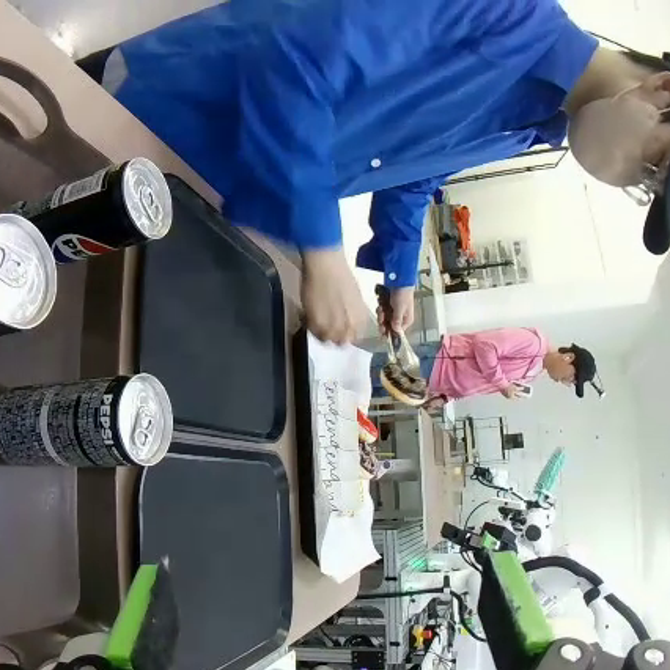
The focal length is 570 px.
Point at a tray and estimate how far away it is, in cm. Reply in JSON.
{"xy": [209, 334], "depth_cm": 62.4}
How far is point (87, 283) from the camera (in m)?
0.43
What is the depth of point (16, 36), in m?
0.36
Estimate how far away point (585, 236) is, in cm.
411.8
